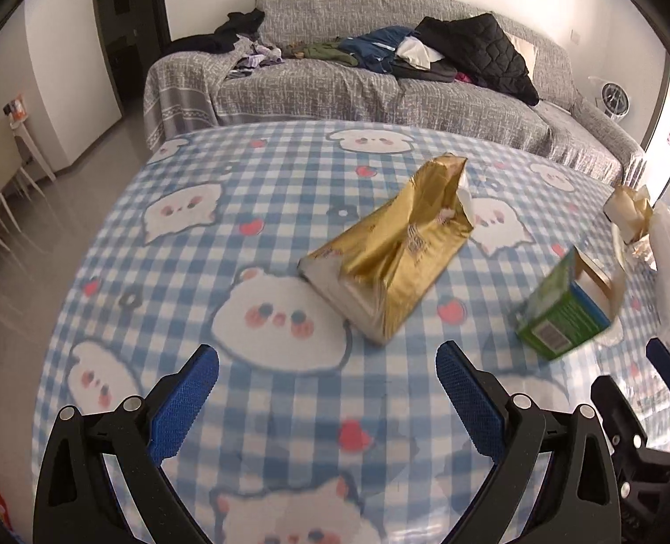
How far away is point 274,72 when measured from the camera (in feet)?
2.407

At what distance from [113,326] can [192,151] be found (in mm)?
275

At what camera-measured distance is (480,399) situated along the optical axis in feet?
0.234

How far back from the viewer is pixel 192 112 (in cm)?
73.4

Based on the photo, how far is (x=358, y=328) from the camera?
0.605ft

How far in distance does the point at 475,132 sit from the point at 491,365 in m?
0.918

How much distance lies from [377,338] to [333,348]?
0.030 m

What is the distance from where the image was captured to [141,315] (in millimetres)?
183

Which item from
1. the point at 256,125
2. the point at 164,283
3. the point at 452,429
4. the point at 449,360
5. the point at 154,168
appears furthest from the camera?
the point at 256,125

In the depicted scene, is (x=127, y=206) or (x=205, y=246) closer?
(x=205, y=246)

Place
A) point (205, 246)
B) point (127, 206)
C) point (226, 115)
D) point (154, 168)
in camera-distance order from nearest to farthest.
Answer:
1. point (205, 246)
2. point (127, 206)
3. point (154, 168)
4. point (226, 115)

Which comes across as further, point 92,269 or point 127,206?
point 127,206

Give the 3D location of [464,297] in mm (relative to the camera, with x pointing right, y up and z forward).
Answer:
(106, -20, 203)

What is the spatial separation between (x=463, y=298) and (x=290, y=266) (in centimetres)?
14.3

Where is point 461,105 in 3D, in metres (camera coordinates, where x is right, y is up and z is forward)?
(0.426, 0.554, 0.712)

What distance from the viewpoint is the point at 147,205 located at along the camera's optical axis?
262 millimetres

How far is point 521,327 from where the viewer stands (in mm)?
176

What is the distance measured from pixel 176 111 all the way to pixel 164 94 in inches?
3.39

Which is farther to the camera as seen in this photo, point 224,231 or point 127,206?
point 127,206

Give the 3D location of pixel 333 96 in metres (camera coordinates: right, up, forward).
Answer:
(-0.002, 0.556, 0.732)

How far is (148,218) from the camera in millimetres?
249

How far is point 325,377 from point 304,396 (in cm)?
1.9

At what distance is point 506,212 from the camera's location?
0.267m
